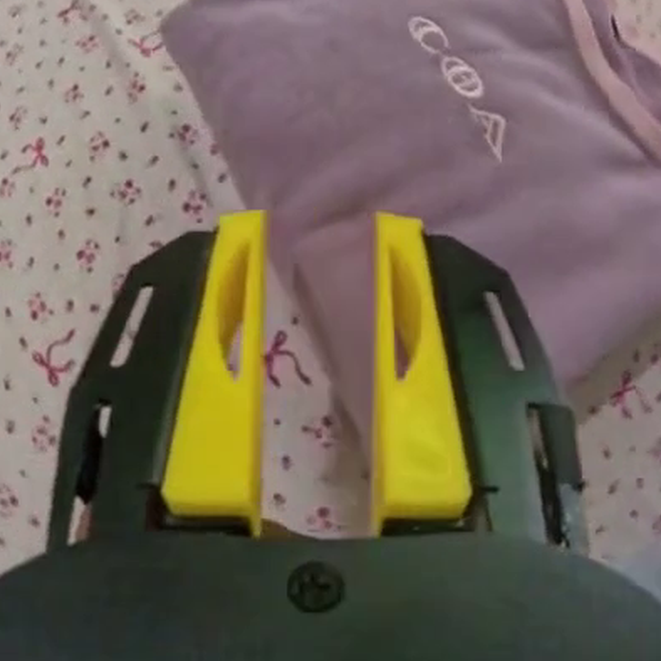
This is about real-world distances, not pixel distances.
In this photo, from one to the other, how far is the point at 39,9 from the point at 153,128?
0.183 metres

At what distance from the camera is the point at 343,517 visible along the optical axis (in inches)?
9.72

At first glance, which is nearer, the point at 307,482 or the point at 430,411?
the point at 430,411

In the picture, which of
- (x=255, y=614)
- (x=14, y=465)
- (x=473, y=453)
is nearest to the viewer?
(x=255, y=614)

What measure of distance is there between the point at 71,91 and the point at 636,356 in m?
0.422

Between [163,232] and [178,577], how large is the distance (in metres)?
0.241

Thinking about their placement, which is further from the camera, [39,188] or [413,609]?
[39,188]

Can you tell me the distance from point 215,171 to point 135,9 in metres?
0.167

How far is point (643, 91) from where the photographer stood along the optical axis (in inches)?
9.26

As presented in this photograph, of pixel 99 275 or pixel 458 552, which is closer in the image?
pixel 458 552

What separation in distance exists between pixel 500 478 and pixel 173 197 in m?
0.252

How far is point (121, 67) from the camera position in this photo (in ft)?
0.905

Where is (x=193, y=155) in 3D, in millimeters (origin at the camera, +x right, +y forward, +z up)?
(-86, 270, 106)

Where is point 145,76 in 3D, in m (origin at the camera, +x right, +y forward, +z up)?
(-0.130, 0.275, 0.170)

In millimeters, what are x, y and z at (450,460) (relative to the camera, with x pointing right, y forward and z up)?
(19, 73, -21)

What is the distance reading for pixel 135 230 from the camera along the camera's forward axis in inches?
10.35

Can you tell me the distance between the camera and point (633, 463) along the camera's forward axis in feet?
0.844

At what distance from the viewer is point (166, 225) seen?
10.39 inches

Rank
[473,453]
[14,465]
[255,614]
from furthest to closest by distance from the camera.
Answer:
[14,465]
[473,453]
[255,614]

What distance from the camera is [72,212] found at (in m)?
0.262

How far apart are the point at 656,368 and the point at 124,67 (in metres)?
0.414

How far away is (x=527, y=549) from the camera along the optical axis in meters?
0.057

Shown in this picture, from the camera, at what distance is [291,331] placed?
261mm
